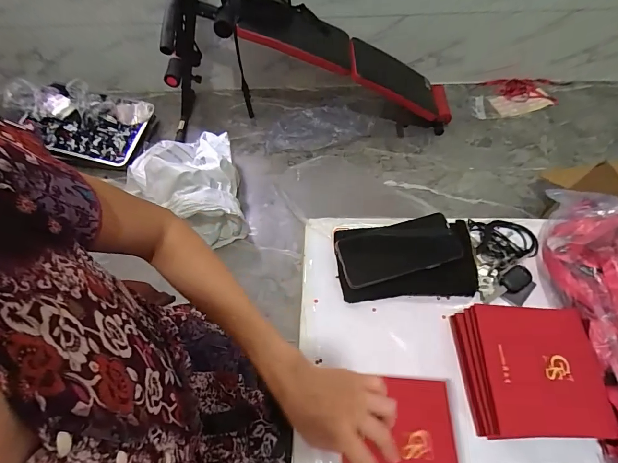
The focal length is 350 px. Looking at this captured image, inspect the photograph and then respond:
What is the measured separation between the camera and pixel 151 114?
6.062ft

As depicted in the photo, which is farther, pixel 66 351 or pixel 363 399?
pixel 363 399

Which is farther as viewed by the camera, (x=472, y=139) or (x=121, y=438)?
(x=472, y=139)

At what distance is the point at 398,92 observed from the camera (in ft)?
5.421

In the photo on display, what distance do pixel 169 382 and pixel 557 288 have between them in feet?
1.593

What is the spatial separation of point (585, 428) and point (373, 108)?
162.1 cm

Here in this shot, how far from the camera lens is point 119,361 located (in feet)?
0.817

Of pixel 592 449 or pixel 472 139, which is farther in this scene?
pixel 472 139

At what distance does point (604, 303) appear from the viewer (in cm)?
42.6

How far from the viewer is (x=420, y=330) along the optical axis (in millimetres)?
476

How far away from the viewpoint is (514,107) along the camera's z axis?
1.769m

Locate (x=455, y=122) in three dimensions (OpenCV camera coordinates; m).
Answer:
(0.721, -0.537, 1.745)

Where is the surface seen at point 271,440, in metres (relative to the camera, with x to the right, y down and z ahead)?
(-0.055, 0.303, 0.514)

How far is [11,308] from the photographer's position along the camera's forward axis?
0.196 metres

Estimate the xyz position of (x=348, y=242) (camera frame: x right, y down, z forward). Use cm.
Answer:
(5.8, 1.6, 52.3)

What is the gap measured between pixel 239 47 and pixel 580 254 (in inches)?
64.28

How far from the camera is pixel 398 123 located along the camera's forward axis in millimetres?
1738

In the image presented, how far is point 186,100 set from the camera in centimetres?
176.7

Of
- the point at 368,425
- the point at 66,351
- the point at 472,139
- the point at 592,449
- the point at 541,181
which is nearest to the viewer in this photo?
the point at 66,351

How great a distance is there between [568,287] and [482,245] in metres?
0.117

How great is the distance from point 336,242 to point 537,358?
11.09 inches

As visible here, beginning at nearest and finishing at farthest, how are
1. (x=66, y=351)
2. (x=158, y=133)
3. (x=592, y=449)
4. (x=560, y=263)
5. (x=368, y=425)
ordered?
(x=66, y=351) → (x=368, y=425) → (x=592, y=449) → (x=560, y=263) → (x=158, y=133)

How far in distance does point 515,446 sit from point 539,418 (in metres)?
0.047
